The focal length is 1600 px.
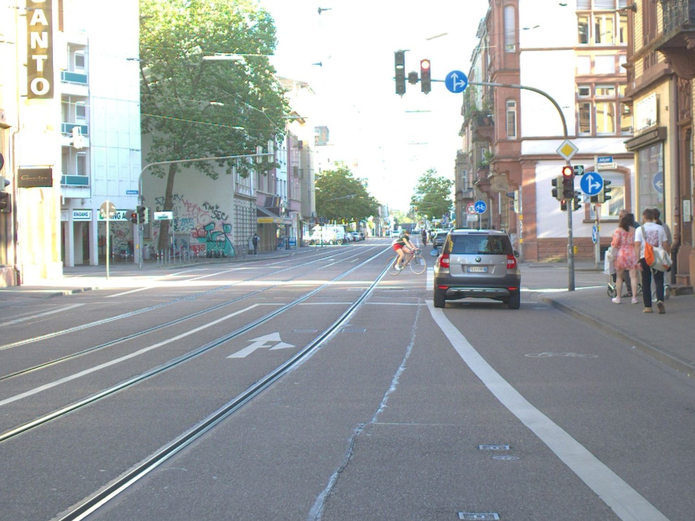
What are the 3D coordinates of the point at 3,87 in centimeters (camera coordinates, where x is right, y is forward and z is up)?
(-1003, 4677, 500)

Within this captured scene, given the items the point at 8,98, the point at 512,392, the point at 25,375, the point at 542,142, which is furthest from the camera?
the point at 542,142

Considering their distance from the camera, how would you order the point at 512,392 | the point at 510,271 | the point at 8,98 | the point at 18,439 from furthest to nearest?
the point at 8,98 > the point at 510,271 > the point at 512,392 > the point at 18,439

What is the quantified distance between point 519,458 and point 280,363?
823 centimetres

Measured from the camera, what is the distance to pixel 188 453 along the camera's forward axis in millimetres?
12127

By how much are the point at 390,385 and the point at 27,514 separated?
23.8 ft

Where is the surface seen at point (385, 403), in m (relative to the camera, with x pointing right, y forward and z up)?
(0.36, 15.06, -1.33)

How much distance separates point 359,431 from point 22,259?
38081 mm

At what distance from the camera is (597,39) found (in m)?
72.6

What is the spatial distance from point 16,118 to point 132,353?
92.4ft

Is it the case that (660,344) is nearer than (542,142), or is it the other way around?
(660,344)

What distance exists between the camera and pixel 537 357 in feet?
63.9

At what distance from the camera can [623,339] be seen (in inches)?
873

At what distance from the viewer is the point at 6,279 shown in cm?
4639

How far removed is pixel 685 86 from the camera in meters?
33.2

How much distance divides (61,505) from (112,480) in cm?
93

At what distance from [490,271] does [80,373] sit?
14803 millimetres

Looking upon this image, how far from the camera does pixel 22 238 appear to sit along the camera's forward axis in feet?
163

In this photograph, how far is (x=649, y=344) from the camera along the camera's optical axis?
21.2 m

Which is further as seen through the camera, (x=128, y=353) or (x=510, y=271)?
(x=510, y=271)

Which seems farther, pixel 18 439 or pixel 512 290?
pixel 512 290

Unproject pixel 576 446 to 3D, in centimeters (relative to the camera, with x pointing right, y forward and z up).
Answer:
(172, 1199, -138)

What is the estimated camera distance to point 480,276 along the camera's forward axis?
32.6m
